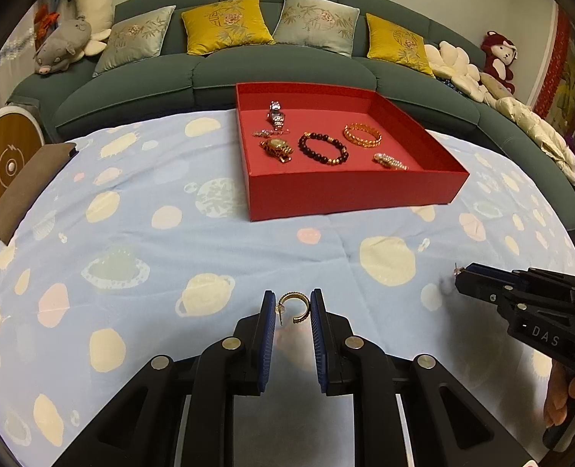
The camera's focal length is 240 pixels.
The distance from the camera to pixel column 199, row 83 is 0.67 meters.
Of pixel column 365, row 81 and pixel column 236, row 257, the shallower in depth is pixel column 236, row 257.
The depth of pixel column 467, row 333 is 0.14 meters.
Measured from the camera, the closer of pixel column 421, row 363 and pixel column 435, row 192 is pixel column 421, row 363.
